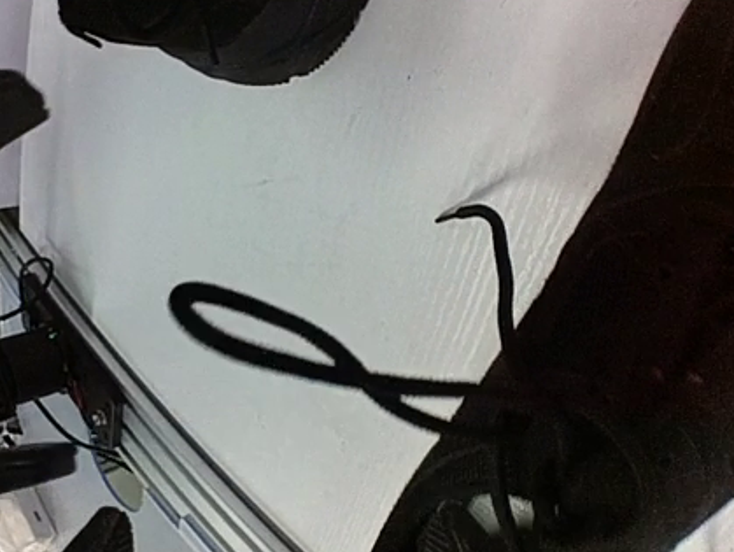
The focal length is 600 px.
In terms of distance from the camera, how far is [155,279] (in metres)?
0.40

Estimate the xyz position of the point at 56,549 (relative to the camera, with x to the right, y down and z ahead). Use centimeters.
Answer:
(-43.0, 40.7, 73.1)

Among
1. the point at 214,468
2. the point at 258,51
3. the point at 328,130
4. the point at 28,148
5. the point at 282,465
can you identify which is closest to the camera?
the point at 258,51

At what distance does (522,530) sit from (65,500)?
0.69 m

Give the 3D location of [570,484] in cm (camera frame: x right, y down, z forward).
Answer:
(4.3, 4.4, 11.8)

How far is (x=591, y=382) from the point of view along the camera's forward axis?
0.12 metres

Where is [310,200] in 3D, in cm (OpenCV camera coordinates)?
(-2.7, -3.7, 29.0)

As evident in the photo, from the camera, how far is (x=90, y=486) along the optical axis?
57.3 centimetres

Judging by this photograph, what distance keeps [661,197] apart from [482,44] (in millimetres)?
117

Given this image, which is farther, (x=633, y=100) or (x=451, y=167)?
(x=451, y=167)

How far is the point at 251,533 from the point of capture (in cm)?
37.9

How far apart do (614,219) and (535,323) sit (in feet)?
0.11

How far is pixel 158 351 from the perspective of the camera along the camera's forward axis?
0.42 metres

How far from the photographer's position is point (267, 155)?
30.2 cm

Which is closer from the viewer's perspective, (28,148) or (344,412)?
(344,412)

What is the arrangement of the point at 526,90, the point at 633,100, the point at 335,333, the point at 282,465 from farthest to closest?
the point at 282,465, the point at 335,333, the point at 526,90, the point at 633,100

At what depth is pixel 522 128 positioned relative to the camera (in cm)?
21.4

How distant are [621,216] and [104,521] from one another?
12.3cm

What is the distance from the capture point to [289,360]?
32.8cm

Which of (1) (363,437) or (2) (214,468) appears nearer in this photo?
(1) (363,437)

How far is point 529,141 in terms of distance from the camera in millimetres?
213

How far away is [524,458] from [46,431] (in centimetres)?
64.7

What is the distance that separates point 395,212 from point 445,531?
184 millimetres
